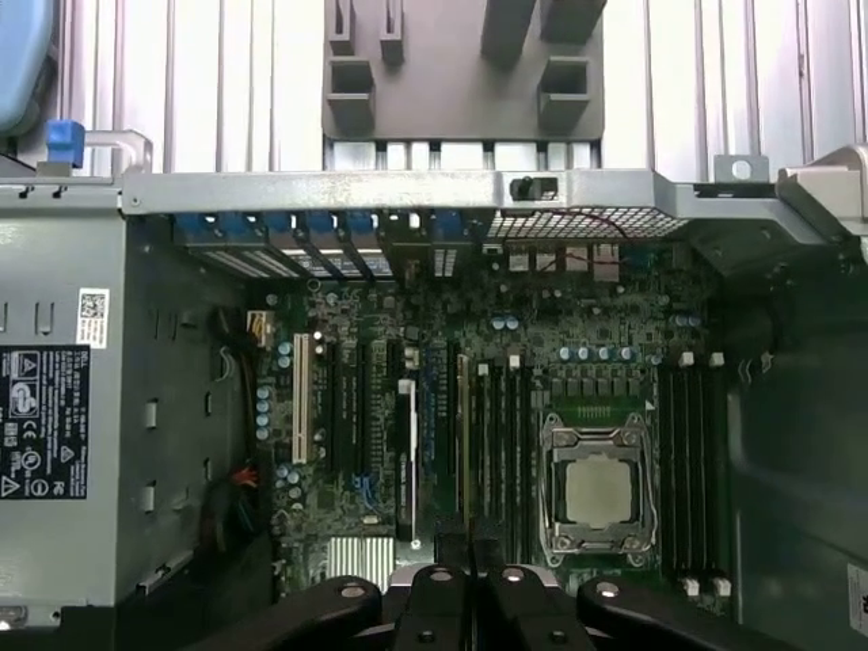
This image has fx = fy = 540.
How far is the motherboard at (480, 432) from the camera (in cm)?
36.7
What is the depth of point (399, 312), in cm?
37.2
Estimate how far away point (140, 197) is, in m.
0.22
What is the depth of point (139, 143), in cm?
25.9
